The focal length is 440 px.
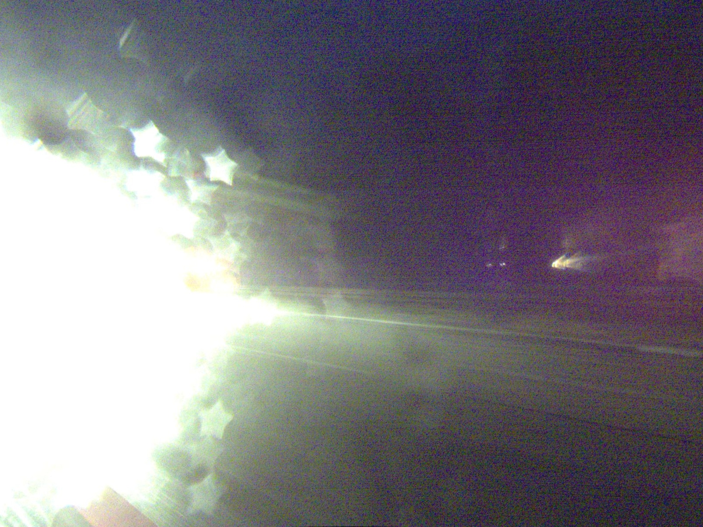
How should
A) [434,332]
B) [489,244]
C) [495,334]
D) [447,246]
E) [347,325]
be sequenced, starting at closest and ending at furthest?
1. [495,334]
2. [434,332]
3. [347,325]
4. [489,244]
5. [447,246]

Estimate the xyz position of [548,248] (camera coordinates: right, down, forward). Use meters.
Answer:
(13.43, -1.01, 29.95)

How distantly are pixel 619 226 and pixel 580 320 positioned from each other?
2459cm

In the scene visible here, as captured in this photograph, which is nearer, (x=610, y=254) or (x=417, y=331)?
(x=417, y=331)

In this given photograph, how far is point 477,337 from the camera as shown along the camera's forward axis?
9.74 m

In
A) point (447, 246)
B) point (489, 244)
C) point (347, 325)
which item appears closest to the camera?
point (347, 325)

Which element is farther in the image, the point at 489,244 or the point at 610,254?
the point at 489,244

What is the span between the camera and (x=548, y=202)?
30.3 m

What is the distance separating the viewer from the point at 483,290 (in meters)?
11.8

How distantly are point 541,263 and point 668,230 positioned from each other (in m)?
7.26

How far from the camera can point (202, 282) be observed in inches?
768

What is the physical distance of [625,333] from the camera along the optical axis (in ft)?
26.5

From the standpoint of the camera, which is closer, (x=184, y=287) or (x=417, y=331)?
(x=417, y=331)

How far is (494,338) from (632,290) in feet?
11.6

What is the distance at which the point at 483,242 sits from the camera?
36708 millimetres

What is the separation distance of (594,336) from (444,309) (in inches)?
146

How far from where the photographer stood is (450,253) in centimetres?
3239

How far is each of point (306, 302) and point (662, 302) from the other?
981cm

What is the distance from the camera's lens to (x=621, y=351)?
789 cm

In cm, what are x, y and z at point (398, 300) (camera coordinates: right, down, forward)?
(127, 97, 1184)

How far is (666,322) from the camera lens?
8188 mm

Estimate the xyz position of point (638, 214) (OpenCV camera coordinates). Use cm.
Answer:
(1900, -318, 2907)

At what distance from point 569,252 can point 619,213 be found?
4009 mm
